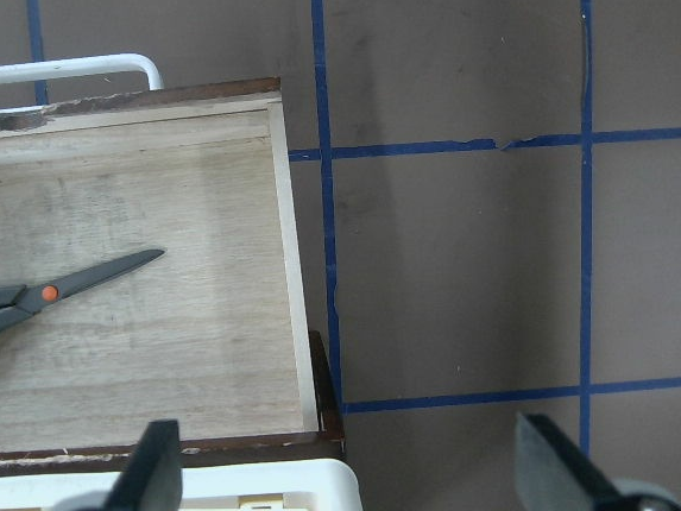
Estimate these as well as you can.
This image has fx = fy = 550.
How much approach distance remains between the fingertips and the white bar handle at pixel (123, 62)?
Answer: 20.1 centimetres
